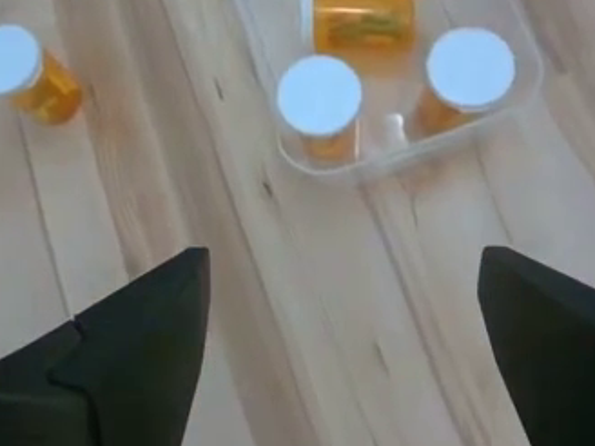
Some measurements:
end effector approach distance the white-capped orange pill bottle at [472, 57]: 21.3 cm
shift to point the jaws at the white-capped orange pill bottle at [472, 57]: 8.4 cm to the right / 0.2 cm up
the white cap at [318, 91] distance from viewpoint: 31.3 cm
